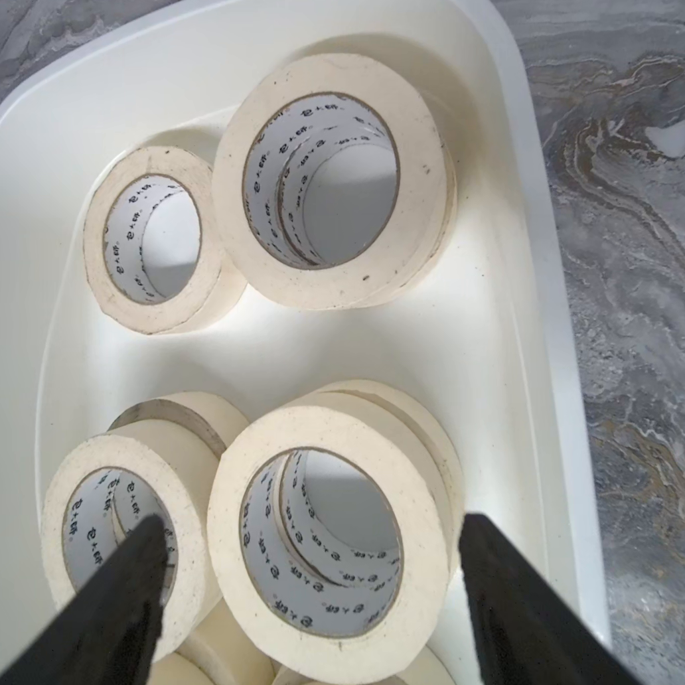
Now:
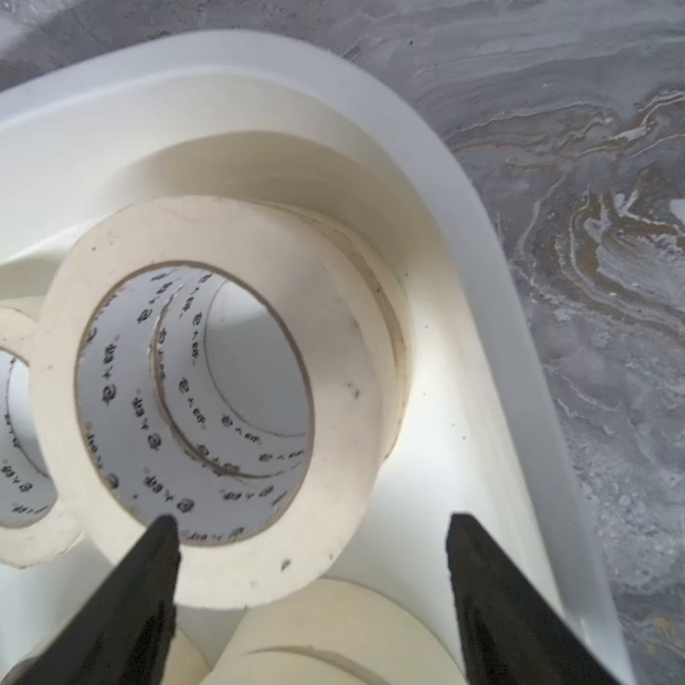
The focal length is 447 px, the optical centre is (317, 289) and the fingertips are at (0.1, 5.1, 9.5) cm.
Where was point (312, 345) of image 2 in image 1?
[405, 141]
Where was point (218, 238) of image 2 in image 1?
[357, 79]
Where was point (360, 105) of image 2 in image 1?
[467, 2]
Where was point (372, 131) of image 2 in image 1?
[472, 18]
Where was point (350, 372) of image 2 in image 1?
[426, 159]
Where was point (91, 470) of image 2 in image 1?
[245, 221]
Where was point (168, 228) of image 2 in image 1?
[326, 72]
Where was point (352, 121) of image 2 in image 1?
[460, 10]
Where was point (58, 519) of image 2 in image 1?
[184, 298]
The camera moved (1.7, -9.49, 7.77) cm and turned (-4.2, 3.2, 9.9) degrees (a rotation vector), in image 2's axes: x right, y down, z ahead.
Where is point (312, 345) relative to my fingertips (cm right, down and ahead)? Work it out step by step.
Match in image 1: (405, 141)
Lens distortion: small, but non-square pixels can throw off triangulation
Depth ≈ 11.4 cm
Right of the camera = (x - centre x) × depth / focal length = (312 - 317) × 11.4 / 447 = -0.1 cm
Down from the camera = (y - centre y) × depth / focal length = (345 - 289) × 11.4 / 447 = 1.4 cm
From the fingertips = (right, down, depth) - fingertips = (-0.1, 1.4, 11.4) - (0.1, 5.1, 9.5) = (-0.2, -3.7, 1.9) cm
Is that point where the fingertips would close? no
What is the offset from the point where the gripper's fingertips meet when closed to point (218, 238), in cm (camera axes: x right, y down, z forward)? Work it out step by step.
Match in image 1: (357, 79)
Lens distortion: small, but non-square pixels can throw off triangulation
Depth ≈ 12.1 cm
Right of the camera = (x - centre x) × depth / focal length = (218 - 317) × 12.1 / 447 = -2.7 cm
Down from the camera = (y - centre y) × depth / focal length = (238 - 289) × 12.1 / 447 = -1.4 cm
From the fingertips = (right, down, depth) - fingertips = (-2.7, -1.4, 12.1) - (0.1, 5.1, 9.5) = (-2.8, -6.5, 2.6) cm
Is that point where the fingertips would close? no
